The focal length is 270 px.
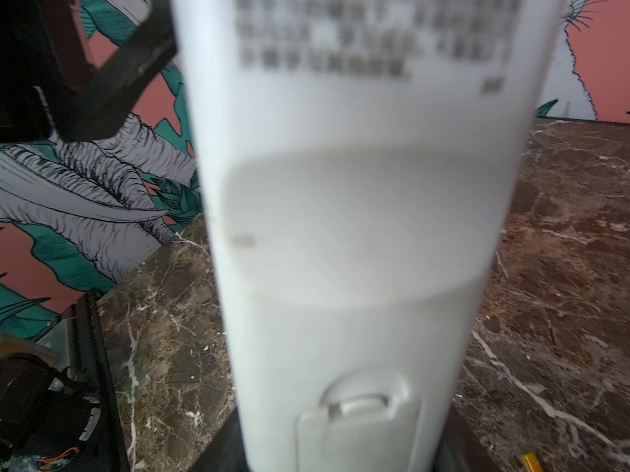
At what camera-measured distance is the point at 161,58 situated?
0.296 ft

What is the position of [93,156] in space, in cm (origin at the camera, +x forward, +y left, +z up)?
(56.8, 41.9, 14.2)

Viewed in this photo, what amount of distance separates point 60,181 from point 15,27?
22.86 inches

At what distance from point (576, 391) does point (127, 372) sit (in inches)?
21.74

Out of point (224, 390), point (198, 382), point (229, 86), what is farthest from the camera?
point (198, 382)

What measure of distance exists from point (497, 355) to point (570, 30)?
1.409 ft

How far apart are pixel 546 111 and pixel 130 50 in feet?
1.901

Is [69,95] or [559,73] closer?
[69,95]

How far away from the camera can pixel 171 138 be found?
634mm

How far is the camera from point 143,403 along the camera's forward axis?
15.19 inches

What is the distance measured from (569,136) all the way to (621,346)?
11.43 inches

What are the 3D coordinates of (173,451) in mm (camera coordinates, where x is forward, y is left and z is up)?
(74, 37, -53)

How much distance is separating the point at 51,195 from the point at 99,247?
11.9 cm

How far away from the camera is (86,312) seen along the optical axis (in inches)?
23.10

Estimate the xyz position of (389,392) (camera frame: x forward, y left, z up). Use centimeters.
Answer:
(5.5, -1.6, -3.1)

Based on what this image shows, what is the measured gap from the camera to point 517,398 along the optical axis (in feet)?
0.720

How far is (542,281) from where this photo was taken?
0.266m

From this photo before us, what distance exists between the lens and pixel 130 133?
1.940 feet

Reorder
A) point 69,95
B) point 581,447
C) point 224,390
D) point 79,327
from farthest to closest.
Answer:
1. point 79,327
2. point 224,390
3. point 581,447
4. point 69,95

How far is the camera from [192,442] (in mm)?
86

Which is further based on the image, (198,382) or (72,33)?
(198,382)

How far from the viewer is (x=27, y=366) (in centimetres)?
33.7
